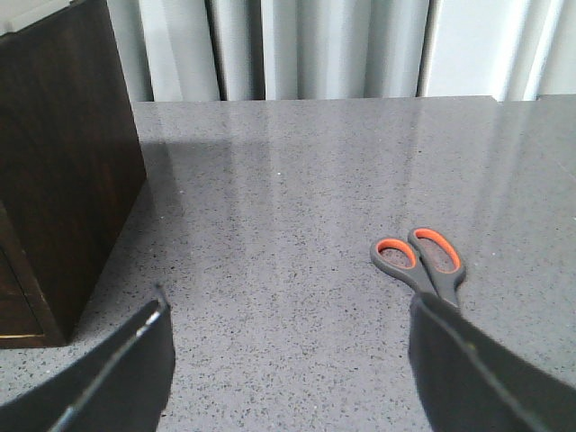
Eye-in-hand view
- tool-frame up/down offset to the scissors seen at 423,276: down 11.7 centimeters
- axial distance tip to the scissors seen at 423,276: 23.0 centimeters
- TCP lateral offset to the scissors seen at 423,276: right 11.5 centimeters
